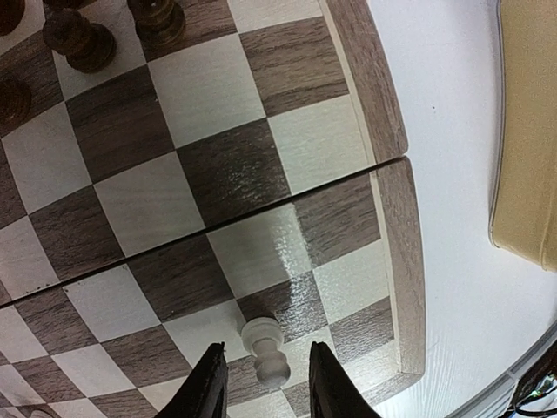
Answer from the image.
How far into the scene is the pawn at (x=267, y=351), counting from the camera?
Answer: I'd estimate 4 inches.
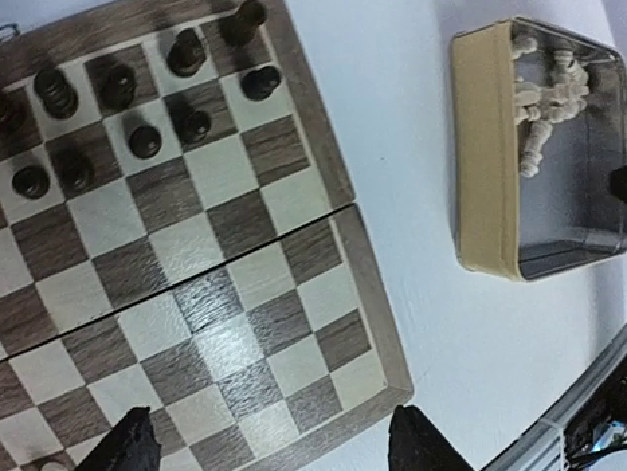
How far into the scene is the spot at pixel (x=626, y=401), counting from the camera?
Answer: I'd estimate 17 inches.
